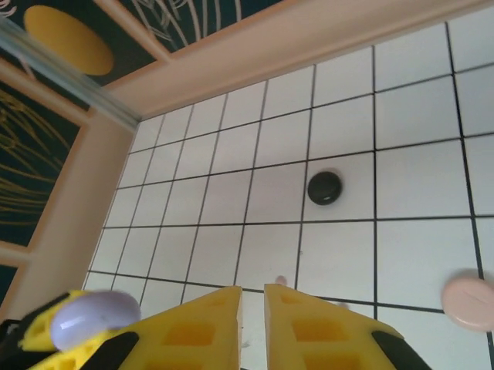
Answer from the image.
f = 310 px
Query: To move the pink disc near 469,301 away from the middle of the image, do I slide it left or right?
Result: right
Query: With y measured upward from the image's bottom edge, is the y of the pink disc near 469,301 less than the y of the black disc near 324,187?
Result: yes
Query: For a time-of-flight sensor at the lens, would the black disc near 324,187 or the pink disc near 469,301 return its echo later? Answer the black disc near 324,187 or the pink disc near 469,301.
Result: the black disc
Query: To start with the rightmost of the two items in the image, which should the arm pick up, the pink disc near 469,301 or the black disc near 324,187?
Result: the pink disc
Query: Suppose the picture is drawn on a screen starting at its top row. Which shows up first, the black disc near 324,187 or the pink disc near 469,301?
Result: the black disc
